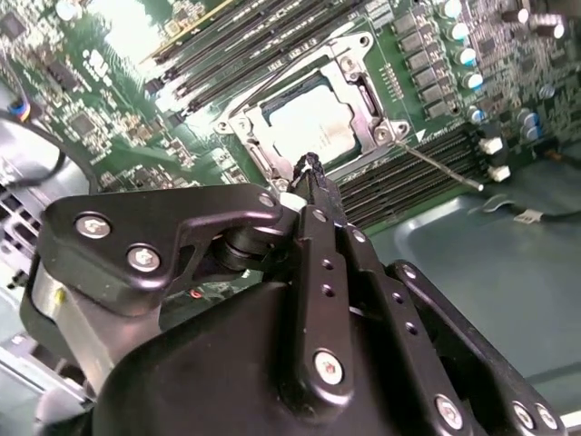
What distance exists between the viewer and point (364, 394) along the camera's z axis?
7.1cm

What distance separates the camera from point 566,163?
0.699 ft

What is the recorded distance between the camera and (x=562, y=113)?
0.216m

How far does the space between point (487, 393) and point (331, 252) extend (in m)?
0.051

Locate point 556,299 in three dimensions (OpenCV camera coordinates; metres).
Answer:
(0.121, 0.038, 0.161)

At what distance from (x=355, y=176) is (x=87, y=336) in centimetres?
19.4

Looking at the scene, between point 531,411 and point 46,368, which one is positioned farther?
point 46,368

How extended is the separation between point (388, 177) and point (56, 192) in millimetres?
237

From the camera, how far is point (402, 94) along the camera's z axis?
0.211 metres

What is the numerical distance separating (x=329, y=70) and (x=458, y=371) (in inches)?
6.31

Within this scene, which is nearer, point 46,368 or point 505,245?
point 505,245

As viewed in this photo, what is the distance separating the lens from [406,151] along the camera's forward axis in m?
0.230

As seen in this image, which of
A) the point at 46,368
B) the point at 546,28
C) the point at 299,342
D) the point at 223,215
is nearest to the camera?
the point at 299,342

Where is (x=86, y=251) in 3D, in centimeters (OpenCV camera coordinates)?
(-3.9, 0.7, 6.8)

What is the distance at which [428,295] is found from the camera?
112mm

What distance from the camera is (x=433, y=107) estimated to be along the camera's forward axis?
0.209m

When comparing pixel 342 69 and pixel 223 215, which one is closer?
pixel 223 215

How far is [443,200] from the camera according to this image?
9.69 inches

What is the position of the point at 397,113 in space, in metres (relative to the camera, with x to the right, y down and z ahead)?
(0.065, -0.062, 0.217)

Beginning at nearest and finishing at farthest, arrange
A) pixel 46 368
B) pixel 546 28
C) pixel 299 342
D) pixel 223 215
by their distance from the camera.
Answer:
pixel 299 342 < pixel 223 215 < pixel 546 28 < pixel 46 368

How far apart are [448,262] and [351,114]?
0.340ft

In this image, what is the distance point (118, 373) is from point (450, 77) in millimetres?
218

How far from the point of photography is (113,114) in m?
0.219
